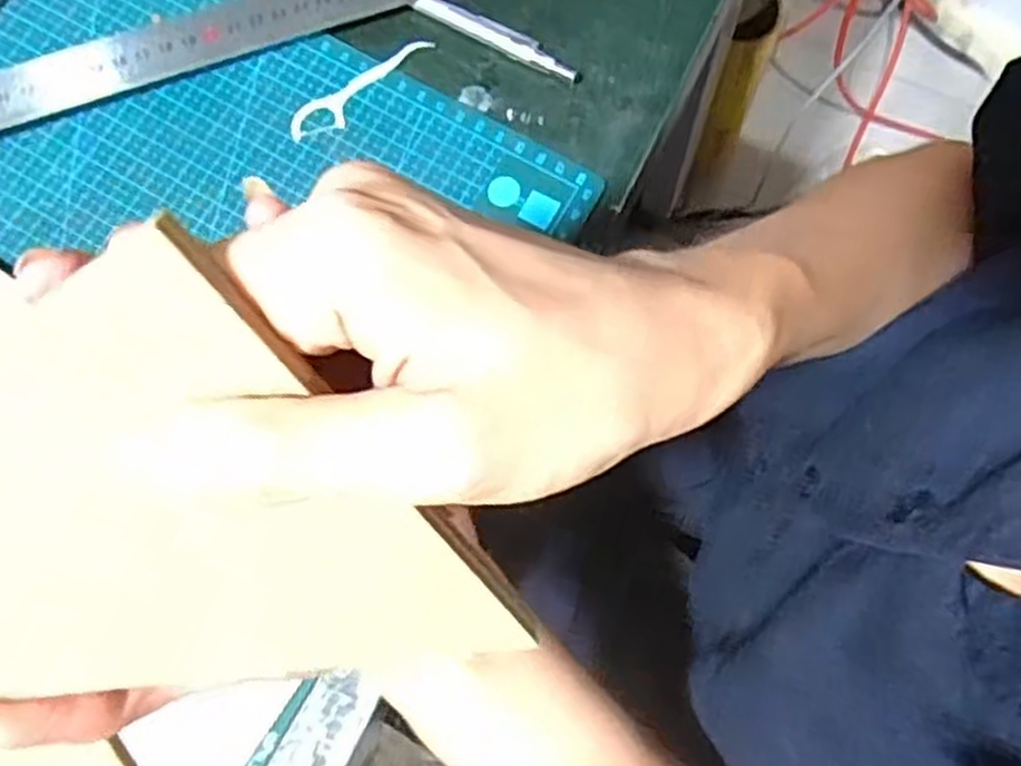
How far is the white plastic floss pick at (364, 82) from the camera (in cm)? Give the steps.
Edge pixels: (289, 130), (434, 46)
Physical size: about 7.3 cm
Size in pixels = sqrt((434 - 289)^2 + (130 - 46)^2) = 168 px
Focal length: about 860 px
Depth = focal length * physical size / size in pixels = 860 * 7.3 / 168 = 37.4 cm
